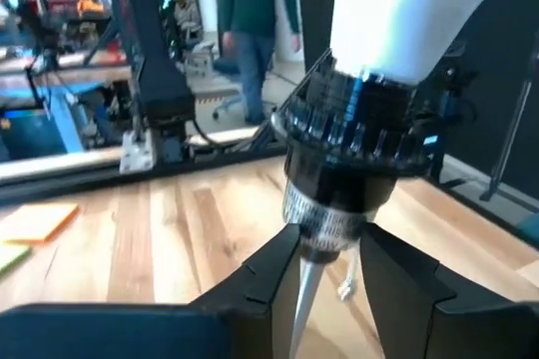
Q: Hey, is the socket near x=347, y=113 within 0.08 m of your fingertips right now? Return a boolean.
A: true
